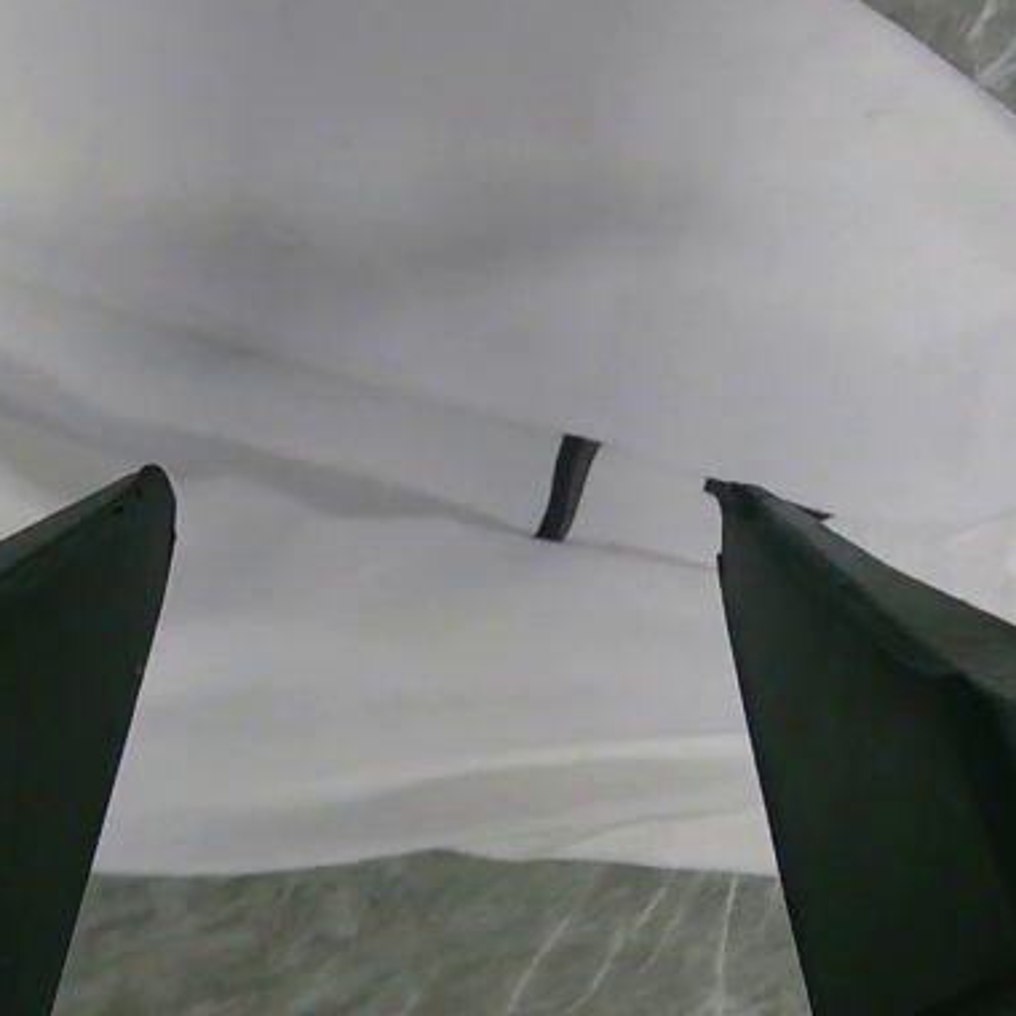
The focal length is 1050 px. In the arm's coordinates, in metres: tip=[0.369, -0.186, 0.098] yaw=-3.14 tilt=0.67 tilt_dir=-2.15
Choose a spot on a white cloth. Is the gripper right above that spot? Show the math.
White cloth: pixel (258, 113)
Where the gripper would land: (300, 343)
Gap right in the picture ~ -0.007 m
Gap up in the picture ~ 0.048 m
Picture right, in the arm's axes = (cos(yaw), sin(yaw)) = (cos(-3.14), sin(-3.14)) = (-1.000, -0.002)
Picture up, in the arm's axes = (-sin(yaw), cos(yaw)) = (0.002, -1.000)
Move = gap right * picture right + gap up * picture up = -0.007 * (-1.000, -0.002) + 0.048 * (0.002, -1.000) = (0.007, -0.048) m
New position = tip + move = (0.369, -0.186) + (0.007, -0.048) = (0.376, -0.234) m
Length of the move = sqrt(0.007**2 + (-0.048)**2) = 0.049 m
Lined up (within 0.02 m)? 0.049 >= 0.02, so no
